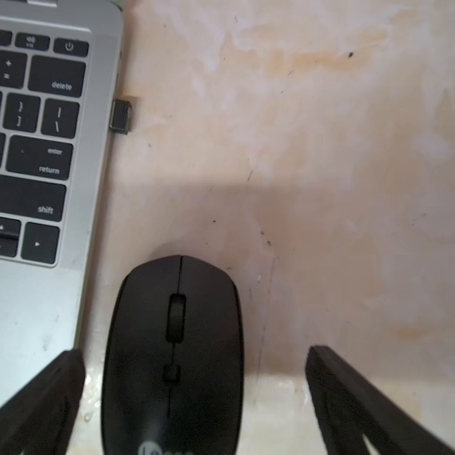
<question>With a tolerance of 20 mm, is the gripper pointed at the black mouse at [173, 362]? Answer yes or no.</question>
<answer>Yes.</answer>
